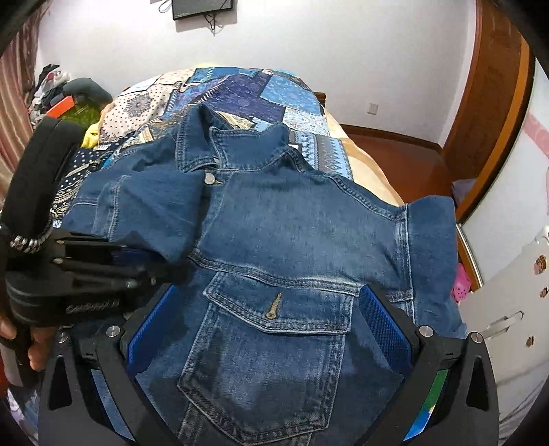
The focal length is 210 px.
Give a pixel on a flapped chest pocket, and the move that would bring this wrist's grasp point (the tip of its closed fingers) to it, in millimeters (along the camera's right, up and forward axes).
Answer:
(275, 309), offset (4, -34, 41)

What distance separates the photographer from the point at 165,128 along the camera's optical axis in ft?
1.01

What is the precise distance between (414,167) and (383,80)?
711 millimetres

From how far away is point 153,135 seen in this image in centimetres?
30.1

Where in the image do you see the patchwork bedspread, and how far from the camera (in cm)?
(261,93), 53.9 cm

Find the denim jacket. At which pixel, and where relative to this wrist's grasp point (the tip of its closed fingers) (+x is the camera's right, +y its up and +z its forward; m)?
[295, 233], offset (0.028, 0.029, 0.096)

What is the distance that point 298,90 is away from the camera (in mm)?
626

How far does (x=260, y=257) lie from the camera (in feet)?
0.68

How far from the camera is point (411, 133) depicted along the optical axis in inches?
57.36

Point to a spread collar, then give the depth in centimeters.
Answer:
(237, 144), 29.8 centimeters

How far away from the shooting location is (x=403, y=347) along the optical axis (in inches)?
2.47

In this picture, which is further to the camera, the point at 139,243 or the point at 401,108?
the point at 401,108

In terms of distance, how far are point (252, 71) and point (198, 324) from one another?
730 millimetres

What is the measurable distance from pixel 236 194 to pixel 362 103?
1580mm

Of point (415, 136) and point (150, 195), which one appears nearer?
point (150, 195)

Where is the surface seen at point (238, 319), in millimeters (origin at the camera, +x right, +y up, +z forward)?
(-25, -77, 163)

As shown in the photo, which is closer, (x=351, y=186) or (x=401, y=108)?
(x=351, y=186)

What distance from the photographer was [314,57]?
1057mm

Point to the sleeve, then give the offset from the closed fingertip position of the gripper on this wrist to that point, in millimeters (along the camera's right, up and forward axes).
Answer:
[148,209], offset (-124, 54, 62)

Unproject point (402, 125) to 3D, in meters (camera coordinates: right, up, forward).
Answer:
(1.164, 0.876, 1.412)

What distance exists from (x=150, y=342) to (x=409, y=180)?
5.013ft

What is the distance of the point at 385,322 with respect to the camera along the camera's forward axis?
8.1cm
